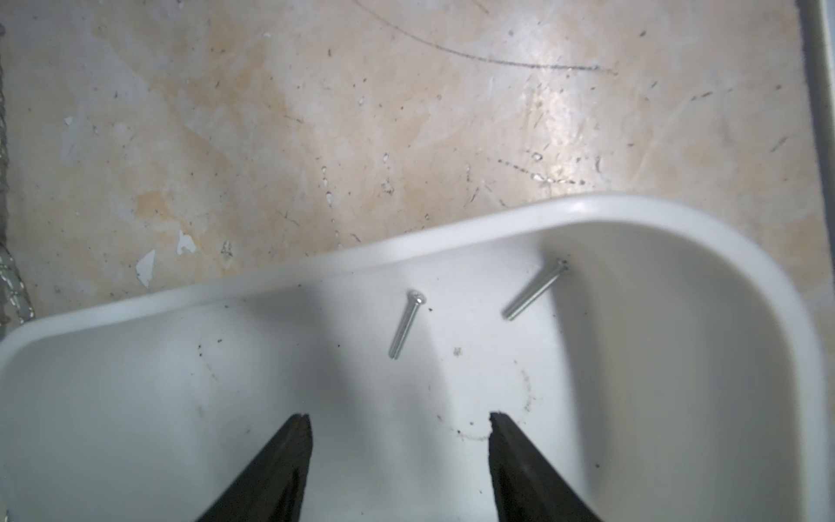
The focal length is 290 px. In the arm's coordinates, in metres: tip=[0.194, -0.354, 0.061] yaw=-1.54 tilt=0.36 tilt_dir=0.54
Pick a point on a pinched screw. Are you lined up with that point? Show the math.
Pinched screw: pixel (415, 298)
Spot straight below the gripper: (423, 357)
Error right in the image ≈ -0.004 m
Error up in the image ≈ 0.028 m
Image right, in the arm's axes = (cos(yaw), sin(yaw)) = (cos(-1.54), sin(-1.54)) = (0.031, -1.000)
Image up, in the arm's axes = (-sin(yaw), cos(yaw)) = (1.000, 0.031)
Move = error right * image right + error up * image up = -0.004 * (0.031, -1.000) + 0.028 * (1.000, 0.031) = (0.028, 0.005) m
New position = tip + move = (0.194, -0.354) + (0.028, 0.005) = (0.222, -0.349) m
Distance to move = sqrt(0.028^2 + 0.005^2) = 0.028 m
Lined up (within 0.02 m)? 0.028 >= 0.02, so no
